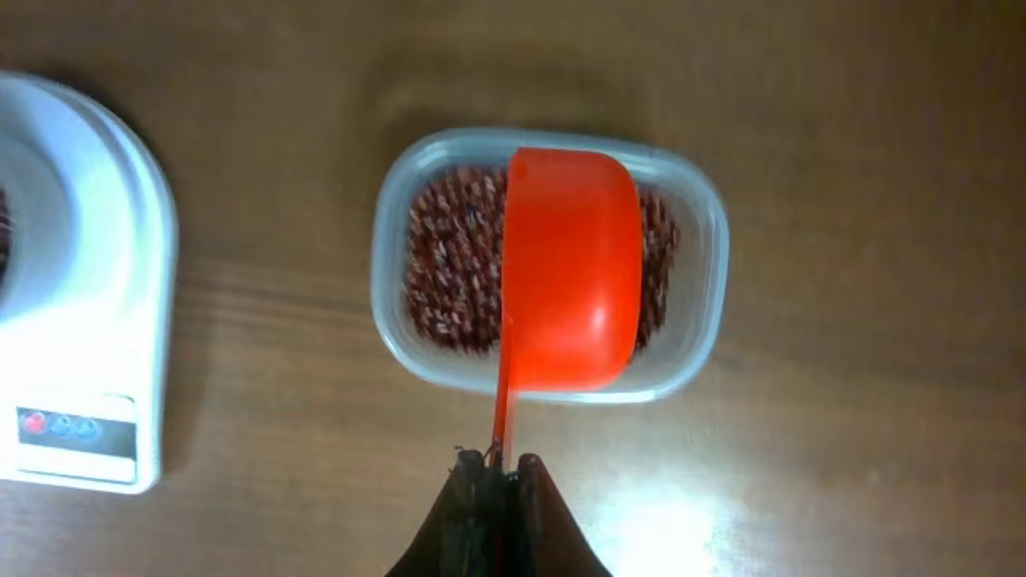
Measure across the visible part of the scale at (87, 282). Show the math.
True span ≈ 21.8 cm
Edges: (88, 98), (88, 488)
Span in pixels = 488 − 98 = 390 px
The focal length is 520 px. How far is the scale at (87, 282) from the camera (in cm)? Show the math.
Distance from the camera = focal length × true span ÷ span in pixels = 520 × 21.8 ÷ 390 = 29.1 cm
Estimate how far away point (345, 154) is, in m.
0.303
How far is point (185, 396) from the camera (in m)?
0.311
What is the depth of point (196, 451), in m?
0.314
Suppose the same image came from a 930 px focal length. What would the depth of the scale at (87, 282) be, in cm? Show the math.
Distance from the camera = focal length × true span ÷ span in pixels = 930 × 21.8 ÷ 390 = 52.0 cm
